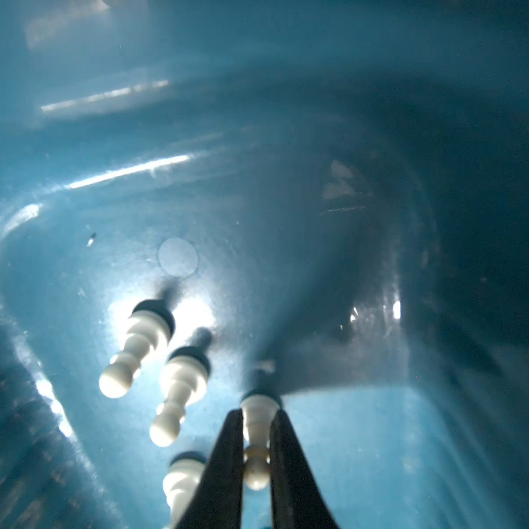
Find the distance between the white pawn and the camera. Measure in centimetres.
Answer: Roughly 9.5 cm
